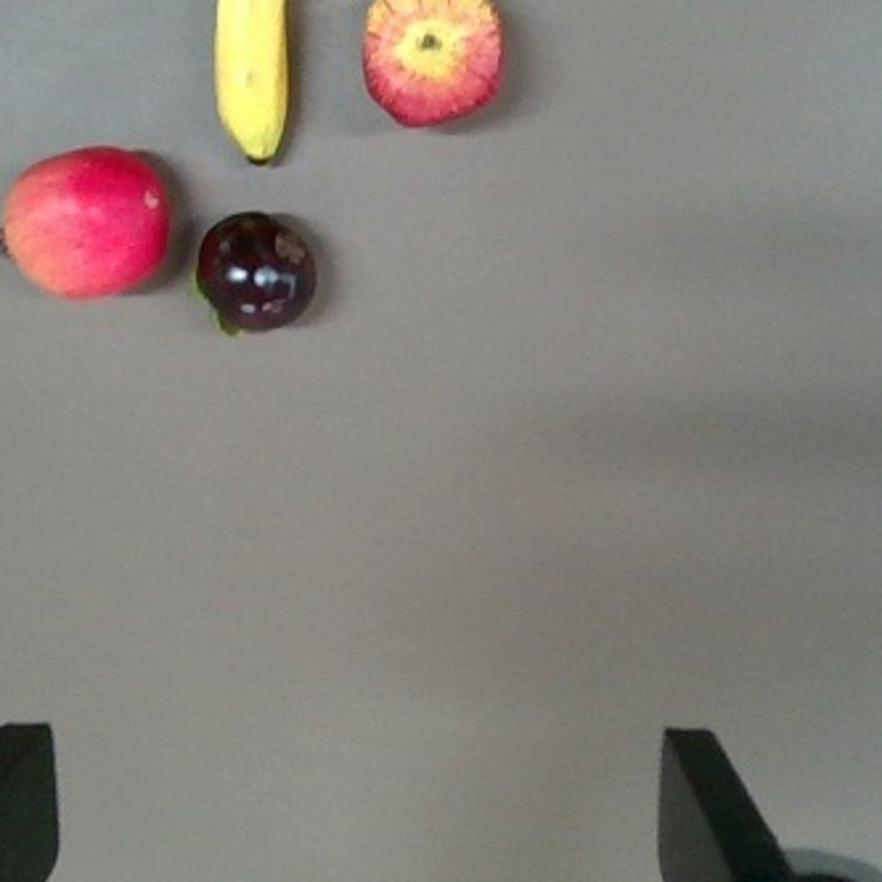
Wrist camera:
Keeping the gripper fixed, to line up with it the smooth pinkish-red round fruit at <86, 215> would have to be pushed in this view to the right.
Left/right direction to push the dark round fruit at <258, 274> to the smooth pinkish-red round fruit at <86, 215>: left.
